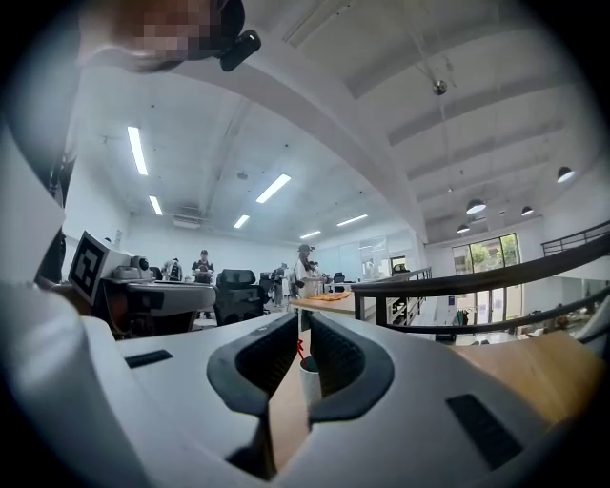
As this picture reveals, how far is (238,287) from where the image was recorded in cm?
140.5

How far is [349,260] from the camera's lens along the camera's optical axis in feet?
19.479

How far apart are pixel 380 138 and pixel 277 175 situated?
9.216ft

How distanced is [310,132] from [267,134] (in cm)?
214.3

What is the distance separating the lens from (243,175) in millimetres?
2530

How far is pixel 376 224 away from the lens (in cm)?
572.8

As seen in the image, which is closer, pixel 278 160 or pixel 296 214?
pixel 278 160

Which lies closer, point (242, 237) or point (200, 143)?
point (200, 143)

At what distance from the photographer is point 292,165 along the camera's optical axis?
3.507 metres

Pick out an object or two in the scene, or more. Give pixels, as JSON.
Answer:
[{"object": "cup", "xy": [311, 377]}, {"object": "star stick", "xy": [299, 352]}]

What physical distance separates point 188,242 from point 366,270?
7.178 meters

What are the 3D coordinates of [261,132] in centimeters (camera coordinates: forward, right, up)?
(245.4, -85.9, 222.5)

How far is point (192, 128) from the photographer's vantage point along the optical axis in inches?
73.16

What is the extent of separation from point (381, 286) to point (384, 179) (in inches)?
62.04

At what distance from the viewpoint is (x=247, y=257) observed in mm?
6037

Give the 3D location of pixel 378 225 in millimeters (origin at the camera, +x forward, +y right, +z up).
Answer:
(5664, 3155, 724)

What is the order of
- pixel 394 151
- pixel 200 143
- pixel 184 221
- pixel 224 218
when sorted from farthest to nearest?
1. pixel 224 218
2. pixel 184 221
3. pixel 394 151
4. pixel 200 143

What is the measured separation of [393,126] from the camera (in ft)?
7.471
